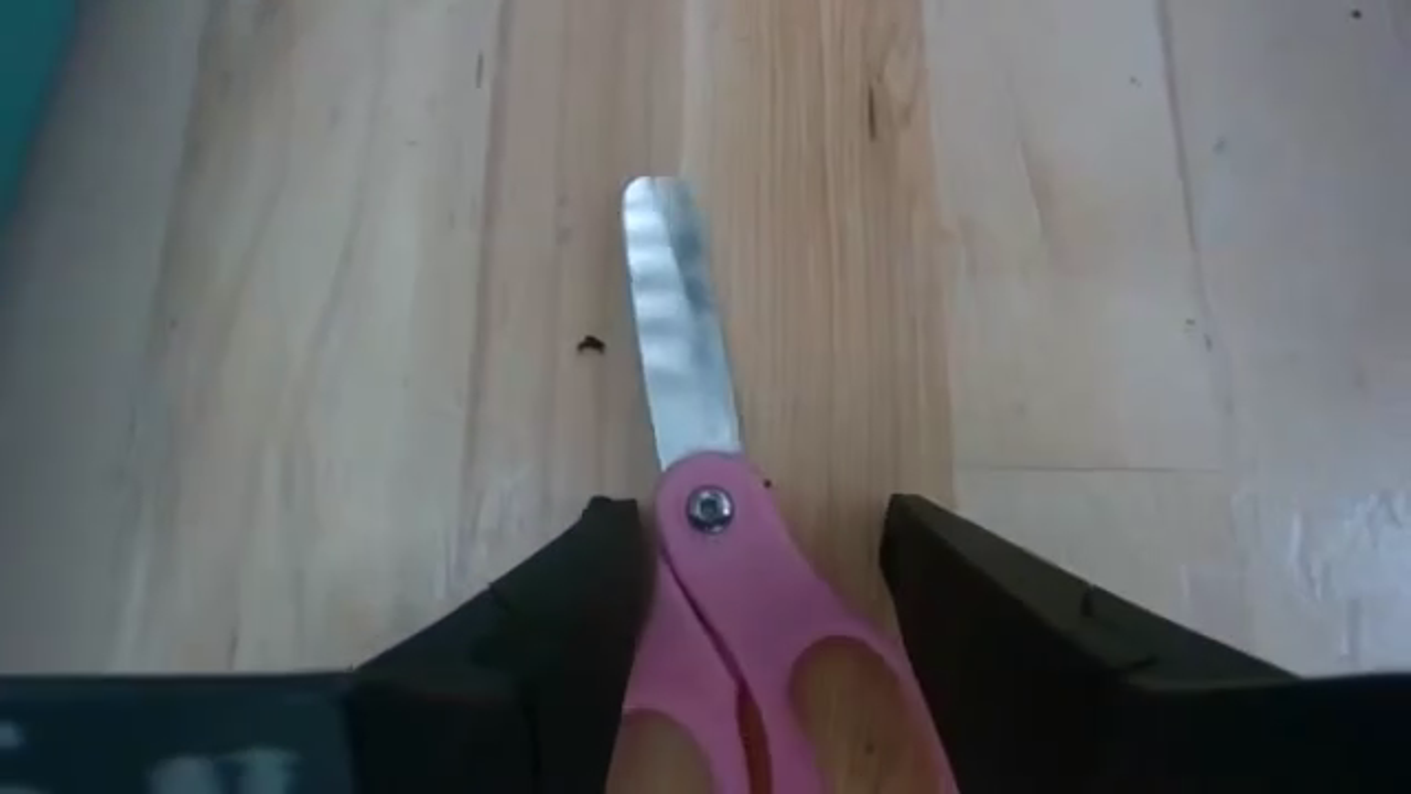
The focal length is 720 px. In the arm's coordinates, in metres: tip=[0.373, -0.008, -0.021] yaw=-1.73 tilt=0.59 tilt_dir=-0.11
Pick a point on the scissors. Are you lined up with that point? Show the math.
Scissors: at (711, 541)
Where the gripper would land: (776, 528)
Offset right in the image ≈ -0.010 m
Offset up in the image ≈ -0.003 m
Image right, in the arm's axes = (cos(yaw), sin(yaw)) = (cos(-1.73), sin(-1.73)) = (-0.159, -0.987)
Image up, in the arm's axes = (-sin(yaw), cos(yaw)) = (0.987, -0.159)
Move = offset right × image right + offset up × image up = -0.010 × (-0.159, -0.987) + (-0.003) × (0.987, -0.159) = (-0.001, 0.010) m
New position = tip + move = (0.373, -0.008) + (-0.001, 0.010) = (0.372, 0.002) m
Length of the move = √((-0.001)² + 0.010²) = 0.010 m
Lined up (within 0.02 m)? 0.010 < 0.02, so yes
